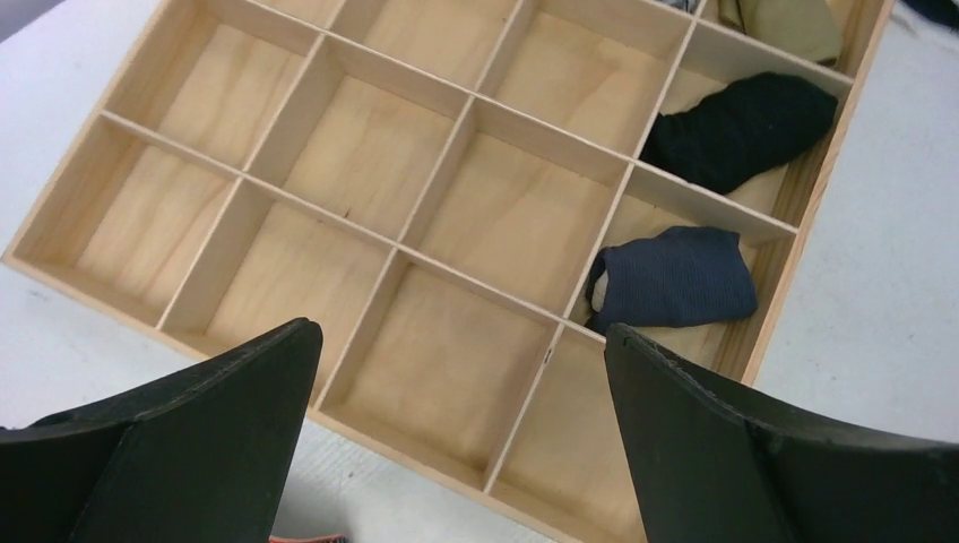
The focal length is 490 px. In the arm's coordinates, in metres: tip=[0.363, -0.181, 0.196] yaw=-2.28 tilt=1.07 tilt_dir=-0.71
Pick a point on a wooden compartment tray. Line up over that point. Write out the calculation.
Wooden compartment tray: pixel (351, 163)
Where the gripper would land: (474, 353)
Gap right in the image: about -0.090 m
Gap up in the image: about 0.136 m
Image right, in the arm's axes = (cos(yaw), sin(yaw)) = (cos(-2.28), sin(-2.28)) = (-0.651, -0.759)
Image up, in the arm's axes = (-sin(yaw), cos(yaw)) = (0.759, -0.651)
Move = gap right * image right + gap up * image up = -0.090 * (-0.651, -0.759) + 0.136 * (0.759, -0.651) = (0.162, -0.020) m
Goal = tip + move = (0.363, -0.181) + (0.162, -0.020) = (0.525, -0.201) m
Distance to move = sqrt(0.162^2 + (-0.020)^2) = 0.163 m
Lined up before moving (within 0.02 m)? 0.163 >= 0.02, so no
